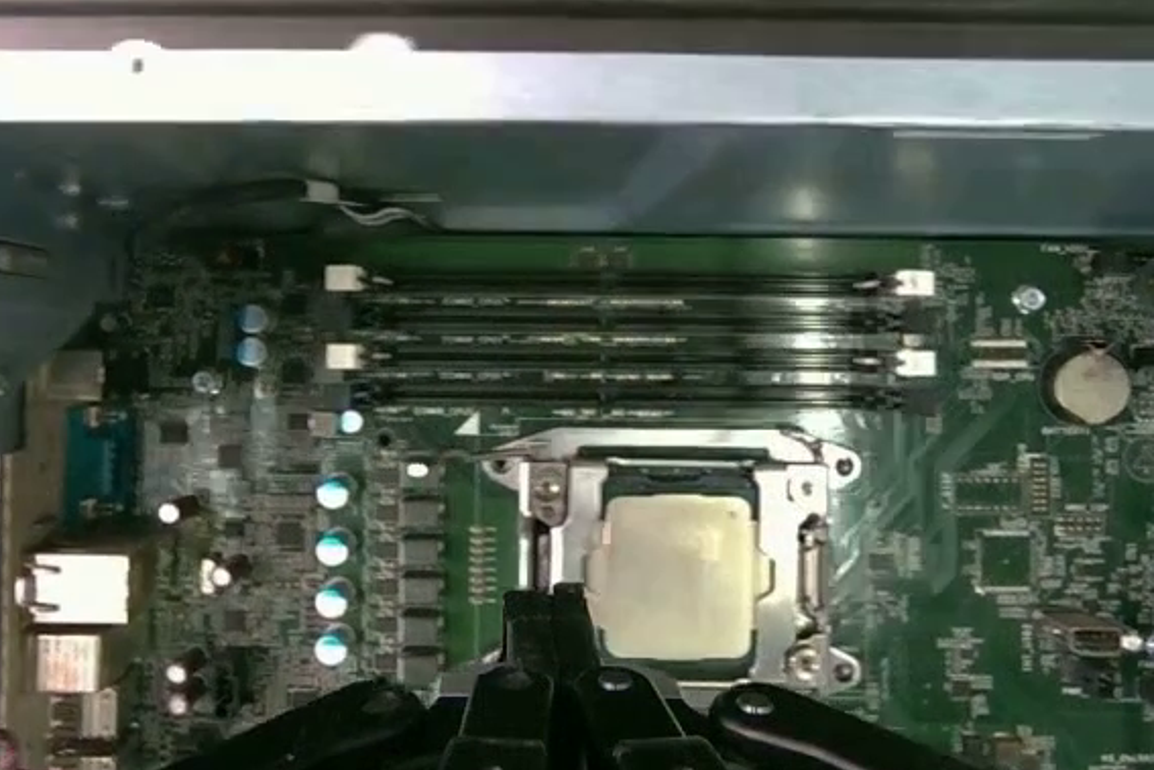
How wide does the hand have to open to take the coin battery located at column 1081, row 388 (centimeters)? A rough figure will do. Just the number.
2

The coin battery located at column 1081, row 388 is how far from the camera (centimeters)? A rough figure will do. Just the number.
22

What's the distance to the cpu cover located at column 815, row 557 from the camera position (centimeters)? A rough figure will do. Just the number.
21

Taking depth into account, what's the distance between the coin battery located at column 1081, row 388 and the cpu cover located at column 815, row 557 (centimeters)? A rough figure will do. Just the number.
9

